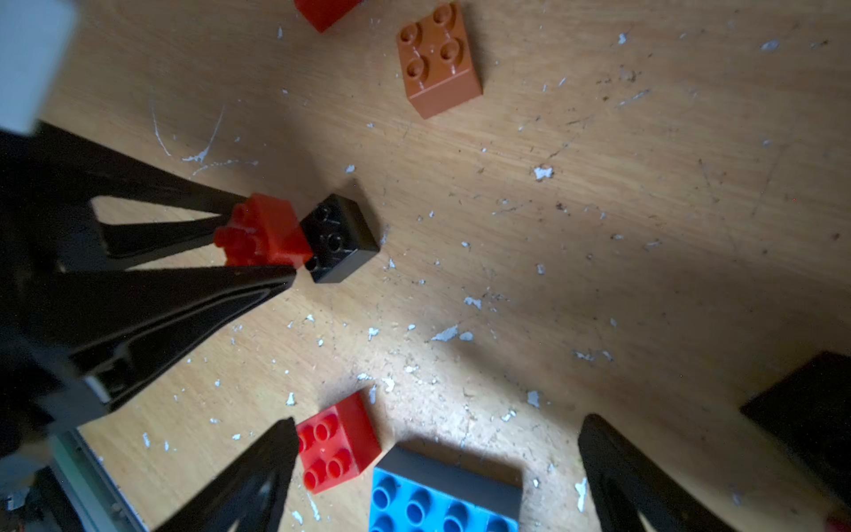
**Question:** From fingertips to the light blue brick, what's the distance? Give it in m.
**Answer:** 0.049m.

